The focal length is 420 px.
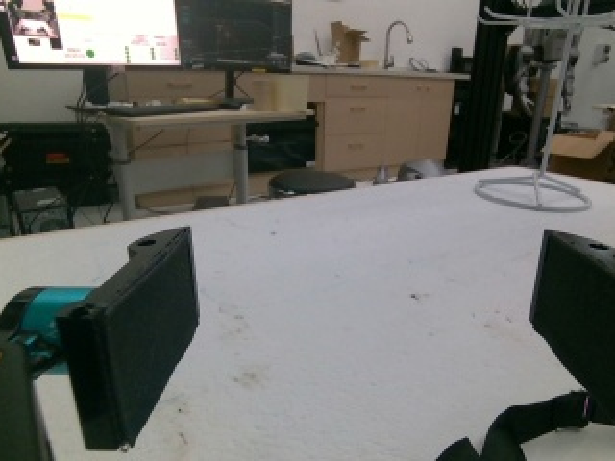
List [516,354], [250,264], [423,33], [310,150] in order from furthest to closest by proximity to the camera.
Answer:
1. [423,33]
2. [310,150]
3. [250,264]
4. [516,354]

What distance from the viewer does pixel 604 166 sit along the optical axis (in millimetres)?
1918

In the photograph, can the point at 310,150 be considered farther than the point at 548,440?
Yes

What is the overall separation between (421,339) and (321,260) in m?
0.119

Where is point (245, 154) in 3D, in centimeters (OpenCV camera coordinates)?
(-31.0, -37.8, 209.3)

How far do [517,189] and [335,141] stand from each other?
249.1 centimetres

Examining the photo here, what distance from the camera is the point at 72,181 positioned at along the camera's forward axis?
235.3 centimetres

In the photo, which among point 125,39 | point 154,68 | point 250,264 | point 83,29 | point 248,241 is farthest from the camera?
point 154,68

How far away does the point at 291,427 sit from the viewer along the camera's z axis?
0.173 metres

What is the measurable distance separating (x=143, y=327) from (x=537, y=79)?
11.815 feet

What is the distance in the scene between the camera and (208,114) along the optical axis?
1.522 m

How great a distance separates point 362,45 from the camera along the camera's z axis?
3201 millimetres

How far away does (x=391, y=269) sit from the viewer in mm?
316

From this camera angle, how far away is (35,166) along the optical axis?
228.4 cm

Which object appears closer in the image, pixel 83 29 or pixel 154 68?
pixel 83 29

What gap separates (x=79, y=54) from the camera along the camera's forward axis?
1.468m

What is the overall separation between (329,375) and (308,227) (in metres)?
0.212

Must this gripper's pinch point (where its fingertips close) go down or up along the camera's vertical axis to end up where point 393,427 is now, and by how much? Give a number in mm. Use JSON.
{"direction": "down", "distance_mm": 75}

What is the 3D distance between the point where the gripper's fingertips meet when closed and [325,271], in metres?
0.199

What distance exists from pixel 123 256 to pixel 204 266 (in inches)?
2.78

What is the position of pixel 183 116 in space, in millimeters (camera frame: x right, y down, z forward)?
(-428, -396, 1458)

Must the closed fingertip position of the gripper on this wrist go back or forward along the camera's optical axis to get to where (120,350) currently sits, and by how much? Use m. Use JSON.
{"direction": "back", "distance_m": 0.050}

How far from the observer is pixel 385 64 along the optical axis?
333.3cm

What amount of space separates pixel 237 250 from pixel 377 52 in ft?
10.865

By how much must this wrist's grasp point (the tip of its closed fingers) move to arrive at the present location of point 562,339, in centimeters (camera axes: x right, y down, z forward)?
(4.1, 1.6, -2.6)

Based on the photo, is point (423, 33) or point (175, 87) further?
point (423, 33)

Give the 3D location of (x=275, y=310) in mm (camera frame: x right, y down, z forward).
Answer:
(-20, 50, 260)
